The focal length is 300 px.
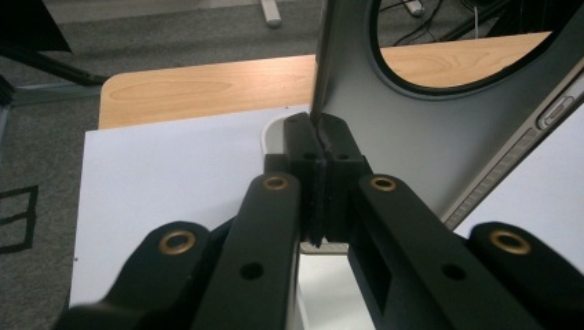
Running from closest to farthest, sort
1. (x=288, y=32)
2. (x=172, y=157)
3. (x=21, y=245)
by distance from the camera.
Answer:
(x=172, y=157) < (x=21, y=245) < (x=288, y=32)

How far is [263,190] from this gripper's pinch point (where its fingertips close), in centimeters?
3.5

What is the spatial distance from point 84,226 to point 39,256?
845 millimetres

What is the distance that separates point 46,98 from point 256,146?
1.208 metres

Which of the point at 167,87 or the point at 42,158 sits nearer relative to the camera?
the point at 167,87

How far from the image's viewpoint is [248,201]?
0.239ft

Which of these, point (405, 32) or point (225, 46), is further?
point (405, 32)

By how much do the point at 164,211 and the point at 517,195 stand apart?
34.2 cm

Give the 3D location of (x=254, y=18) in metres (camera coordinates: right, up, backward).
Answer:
(-0.179, 0.691, -1.401)

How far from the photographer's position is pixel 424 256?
5.6 cm

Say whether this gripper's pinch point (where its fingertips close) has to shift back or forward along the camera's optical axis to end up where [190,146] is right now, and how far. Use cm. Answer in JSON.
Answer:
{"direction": "forward", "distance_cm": 18.5}

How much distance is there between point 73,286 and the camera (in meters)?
0.224

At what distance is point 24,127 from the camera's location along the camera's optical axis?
1041 mm

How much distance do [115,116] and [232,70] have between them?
0.144m

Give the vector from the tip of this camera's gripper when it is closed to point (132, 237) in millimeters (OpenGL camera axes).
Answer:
(-136, -64, -137)

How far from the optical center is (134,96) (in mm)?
343

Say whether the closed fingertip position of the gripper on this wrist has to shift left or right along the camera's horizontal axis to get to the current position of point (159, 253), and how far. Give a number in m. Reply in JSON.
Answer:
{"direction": "left", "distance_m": 0.031}

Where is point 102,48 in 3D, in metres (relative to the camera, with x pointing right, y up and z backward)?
(-0.775, 0.477, -1.212)

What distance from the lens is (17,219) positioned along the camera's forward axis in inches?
35.07

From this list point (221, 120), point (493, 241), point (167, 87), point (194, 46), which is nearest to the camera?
point (493, 241)

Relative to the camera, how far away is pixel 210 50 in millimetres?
1270

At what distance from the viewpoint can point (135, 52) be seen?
121.9 cm

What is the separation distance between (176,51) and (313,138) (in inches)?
52.37

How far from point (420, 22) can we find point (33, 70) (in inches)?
67.51

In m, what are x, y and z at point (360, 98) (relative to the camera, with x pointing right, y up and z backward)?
(0.026, 0.026, -0.116)

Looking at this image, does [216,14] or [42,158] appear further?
[216,14]

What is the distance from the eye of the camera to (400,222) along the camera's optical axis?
0.065 m
